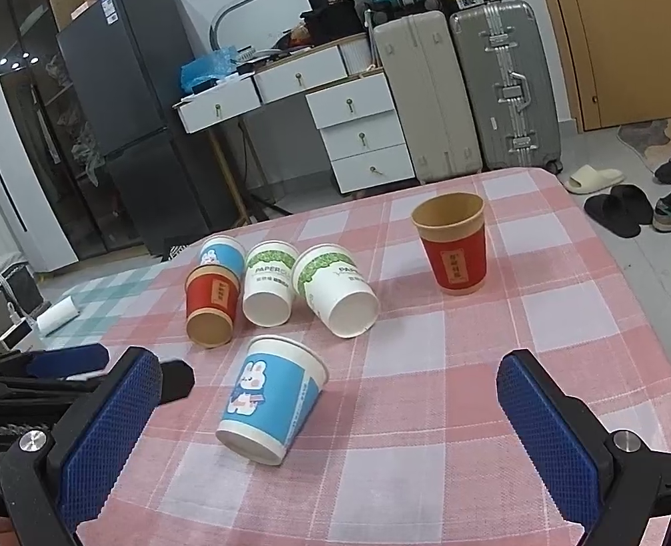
camera to the spot at pixel (245, 462) longer than camera to the spot at pixel (5, 132)? Return a boolean.
False
Give the depth of the spot at pixel (347, 69) relative to the camera.
1.56 m.
Roughly how far is the spot at pixel (347, 69) from the spot at pixel (283, 148) in the actual scene?
0.83 m.
